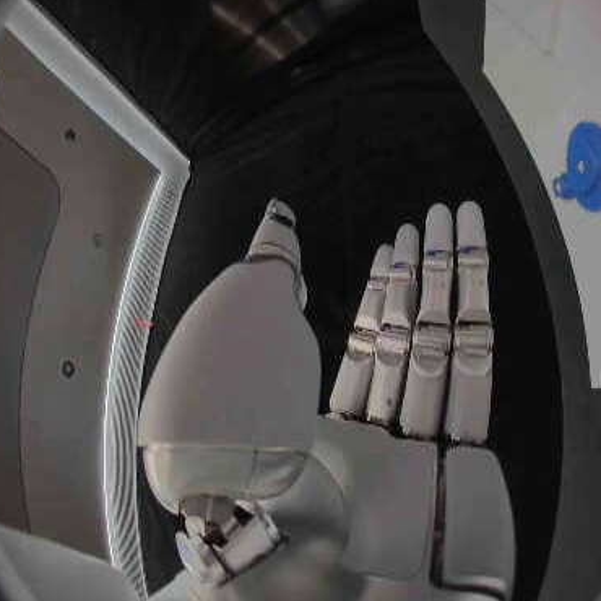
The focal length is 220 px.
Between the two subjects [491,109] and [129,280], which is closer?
[491,109]

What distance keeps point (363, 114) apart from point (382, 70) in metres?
0.268

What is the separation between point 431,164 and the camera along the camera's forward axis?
593 mm

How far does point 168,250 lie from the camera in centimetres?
132.3

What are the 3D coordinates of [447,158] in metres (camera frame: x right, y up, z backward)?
(0.488, 0.383, -0.566)

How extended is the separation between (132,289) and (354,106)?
4.948 feet

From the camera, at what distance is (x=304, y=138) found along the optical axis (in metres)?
0.893

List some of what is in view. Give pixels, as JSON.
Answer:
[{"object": "board", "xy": [577, 47]}]

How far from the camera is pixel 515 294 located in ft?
1.318

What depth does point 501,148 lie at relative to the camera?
210mm

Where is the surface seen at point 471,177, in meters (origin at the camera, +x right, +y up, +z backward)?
(0.540, 0.312, -0.515)

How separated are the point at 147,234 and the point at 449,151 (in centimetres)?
166.1

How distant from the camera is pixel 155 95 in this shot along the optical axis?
39.08 inches

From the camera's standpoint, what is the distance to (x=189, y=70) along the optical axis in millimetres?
896

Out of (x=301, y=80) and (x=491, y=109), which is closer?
(x=491, y=109)

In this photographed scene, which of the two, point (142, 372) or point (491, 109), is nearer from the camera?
point (491, 109)

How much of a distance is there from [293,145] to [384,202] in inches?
20.45

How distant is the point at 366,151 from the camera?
0.726 metres
